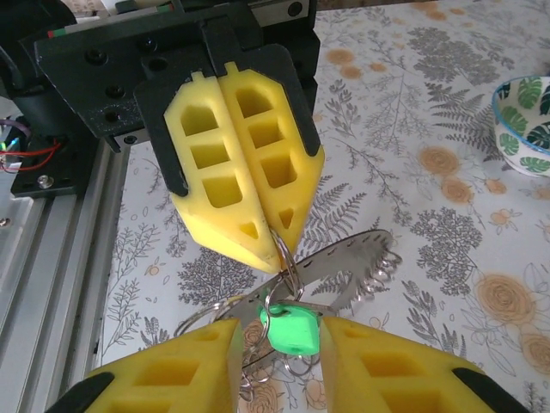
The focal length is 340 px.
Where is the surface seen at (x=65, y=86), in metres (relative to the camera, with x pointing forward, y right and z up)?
(0.110, -0.070, 0.040)

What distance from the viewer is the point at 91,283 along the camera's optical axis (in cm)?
27.8

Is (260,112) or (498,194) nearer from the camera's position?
(260,112)

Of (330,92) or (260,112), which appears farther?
(330,92)

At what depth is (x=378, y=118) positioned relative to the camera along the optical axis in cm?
38.5

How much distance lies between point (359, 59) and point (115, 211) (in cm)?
36.6

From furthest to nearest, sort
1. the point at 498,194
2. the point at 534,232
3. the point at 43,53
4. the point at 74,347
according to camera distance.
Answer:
1. the point at 498,194
2. the point at 534,232
3. the point at 74,347
4. the point at 43,53

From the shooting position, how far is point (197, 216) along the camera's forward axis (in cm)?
10.0

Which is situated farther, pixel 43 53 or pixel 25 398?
pixel 25 398

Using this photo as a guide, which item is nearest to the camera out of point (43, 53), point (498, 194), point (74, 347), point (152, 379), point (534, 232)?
point (152, 379)

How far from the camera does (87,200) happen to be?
32.6 cm

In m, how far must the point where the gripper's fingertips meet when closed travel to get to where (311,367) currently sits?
0.159

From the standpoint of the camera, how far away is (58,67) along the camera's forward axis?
0.341 feet

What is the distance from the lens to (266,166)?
10.7cm

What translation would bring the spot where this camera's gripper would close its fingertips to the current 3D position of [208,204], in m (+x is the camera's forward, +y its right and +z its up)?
(0.007, -0.022, 0.036)

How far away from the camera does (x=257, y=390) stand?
0.224 metres

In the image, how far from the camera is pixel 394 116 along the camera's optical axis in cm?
38.6

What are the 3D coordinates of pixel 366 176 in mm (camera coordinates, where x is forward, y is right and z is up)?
(333, 88, 29)

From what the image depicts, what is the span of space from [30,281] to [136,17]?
261mm

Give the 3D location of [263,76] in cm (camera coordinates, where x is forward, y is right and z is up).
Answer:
(10.8, -0.5, 4.2)

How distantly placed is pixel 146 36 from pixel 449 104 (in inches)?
15.27

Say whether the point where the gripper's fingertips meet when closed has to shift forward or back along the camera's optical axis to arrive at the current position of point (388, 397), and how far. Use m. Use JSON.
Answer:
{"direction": "back", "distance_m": 0.036}

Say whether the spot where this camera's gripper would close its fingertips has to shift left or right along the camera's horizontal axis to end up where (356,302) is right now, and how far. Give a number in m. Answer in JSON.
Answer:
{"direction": "right", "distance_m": 0.059}

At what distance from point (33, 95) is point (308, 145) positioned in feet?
1.065

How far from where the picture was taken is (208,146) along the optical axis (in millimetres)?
103

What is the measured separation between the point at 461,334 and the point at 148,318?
0.764 feet

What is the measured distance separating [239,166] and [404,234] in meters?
0.230
